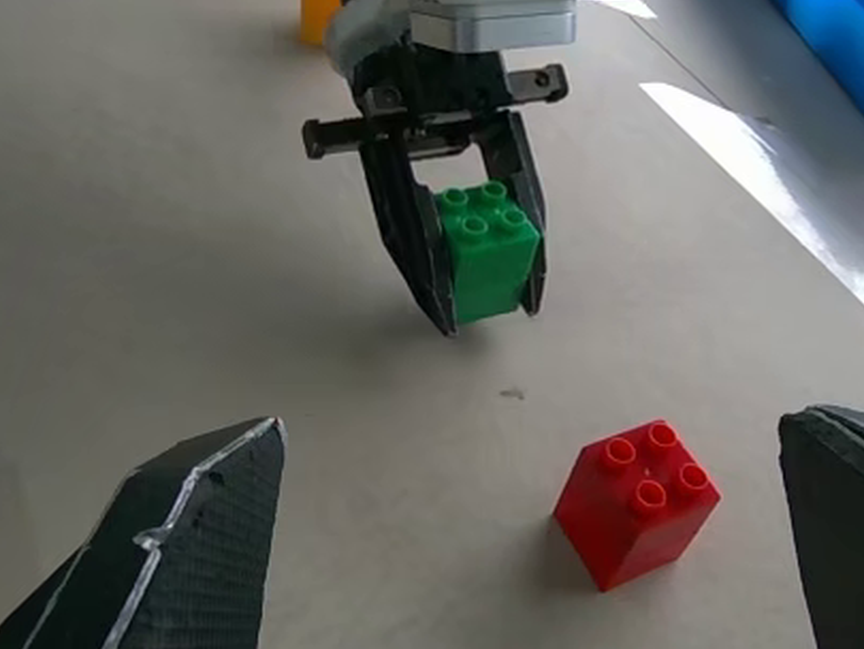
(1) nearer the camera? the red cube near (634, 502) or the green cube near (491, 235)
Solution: the red cube
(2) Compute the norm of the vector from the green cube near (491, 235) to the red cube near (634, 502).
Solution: about 10.5 cm
